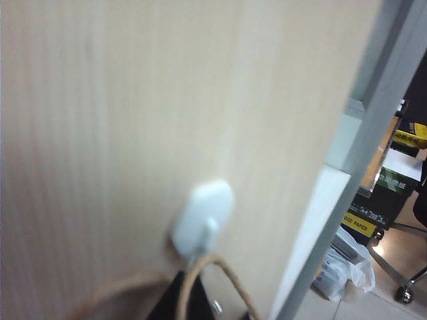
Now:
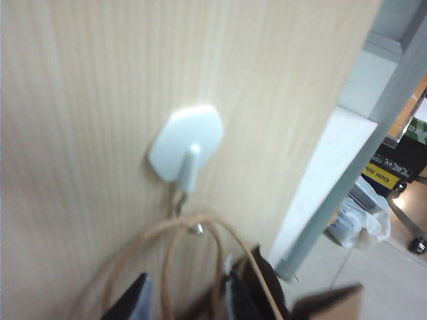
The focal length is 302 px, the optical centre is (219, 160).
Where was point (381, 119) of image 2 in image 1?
[354, 170]
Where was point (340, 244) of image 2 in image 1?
[327, 298]
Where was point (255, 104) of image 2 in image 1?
[258, 174]
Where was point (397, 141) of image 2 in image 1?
[370, 190]
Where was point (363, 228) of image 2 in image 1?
[348, 279]
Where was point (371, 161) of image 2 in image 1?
[348, 211]
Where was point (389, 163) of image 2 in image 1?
[365, 211]
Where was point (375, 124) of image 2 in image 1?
[349, 175]
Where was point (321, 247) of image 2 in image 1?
[310, 303]
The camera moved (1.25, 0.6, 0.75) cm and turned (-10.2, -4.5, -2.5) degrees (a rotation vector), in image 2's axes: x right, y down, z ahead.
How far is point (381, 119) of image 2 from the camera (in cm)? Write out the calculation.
Same point in image 1: (354, 170)
Lens distortion: small
Without the rotation = (354, 170) rotated by (10.2, 4.5, 2.5) degrees = (386, 122)
Disparity in x = 386 - 381 = 5 px, too small to triangulate
Estimated depth ~ 64.7 cm
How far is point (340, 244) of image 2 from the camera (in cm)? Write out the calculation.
Same point in image 1: (327, 298)
Lens distortion: small
Without the rotation = (327, 298) rotated by (10.2, 4.5, 2.5) degrees = (342, 245)
Disparity in x = 342 - 340 = 2 px, too small to triangulate
Estimated depth ~ 128.1 cm
